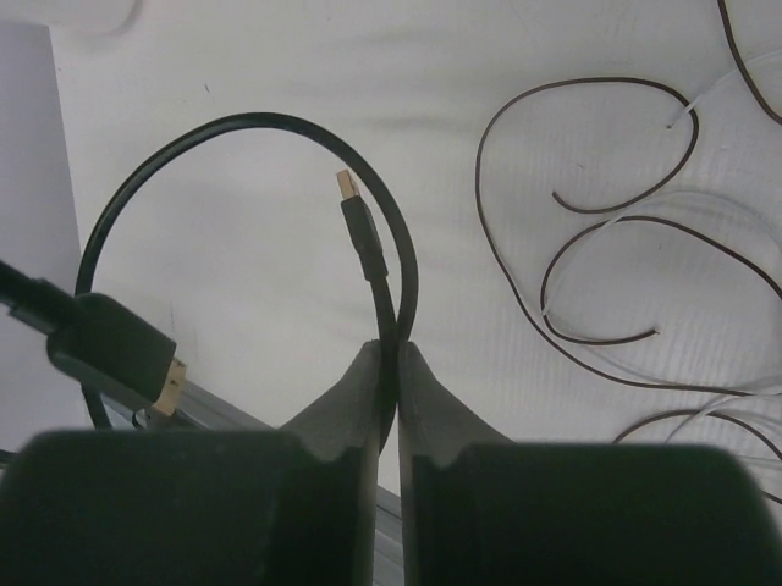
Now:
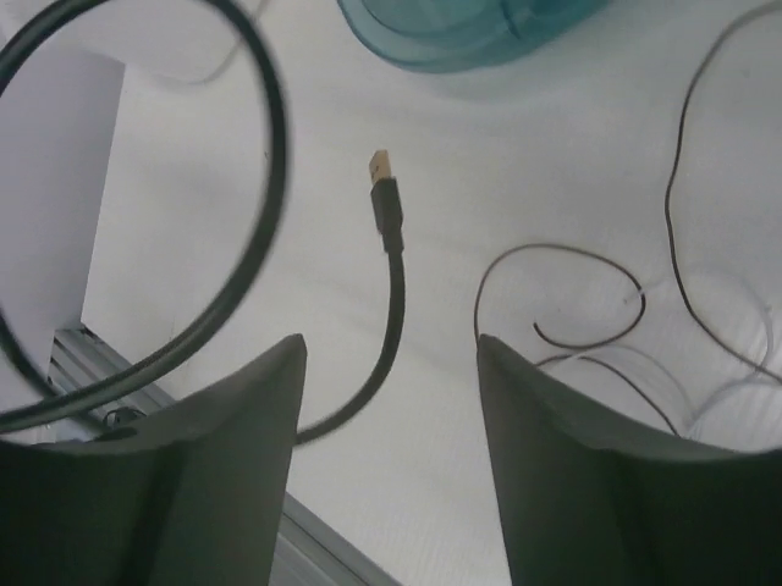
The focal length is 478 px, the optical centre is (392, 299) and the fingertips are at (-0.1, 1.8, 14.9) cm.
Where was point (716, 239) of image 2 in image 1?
out of view
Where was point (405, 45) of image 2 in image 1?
out of view
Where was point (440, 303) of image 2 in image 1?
[434, 199]
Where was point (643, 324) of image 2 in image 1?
[699, 150]
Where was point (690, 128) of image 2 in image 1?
out of view
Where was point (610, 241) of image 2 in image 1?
[633, 51]
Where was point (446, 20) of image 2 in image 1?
out of view
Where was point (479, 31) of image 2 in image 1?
out of view
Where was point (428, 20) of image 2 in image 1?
out of view
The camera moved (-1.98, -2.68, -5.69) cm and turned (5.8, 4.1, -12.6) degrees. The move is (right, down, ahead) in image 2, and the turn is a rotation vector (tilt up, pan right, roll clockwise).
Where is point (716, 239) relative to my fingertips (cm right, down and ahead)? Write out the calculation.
Same point in image 1: out of view, so can't triangulate
Depth ~ 24.0 cm
Right of the camera ~ 16.5 cm
Down from the camera ~ -3.0 cm
Offset = (right, down, depth) - fingertips = (16.5, -3.0, 24.0) - (-0.1, 1.8, 14.9) = (16.6, -4.8, 9.1) cm
Between the fingers? no
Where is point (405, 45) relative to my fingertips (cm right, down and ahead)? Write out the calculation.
Same point in image 1: out of view, so can't triangulate
Depth ~ 25.1 cm
Right of the camera = (x - centre x) * depth / focal length = (405 - 392) * 25.1 / 478 = 0.7 cm
Down from the camera = (y - centre y) * depth / focal length = (45 - 299) * 25.1 / 478 = -13.3 cm
Offset = (right, down, depth) - fingertips = (0.7, -13.3, 25.1) - (-0.1, 1.8, 14.9) = (0.8, -15.1, 10.2) cm
Between the fingers? no
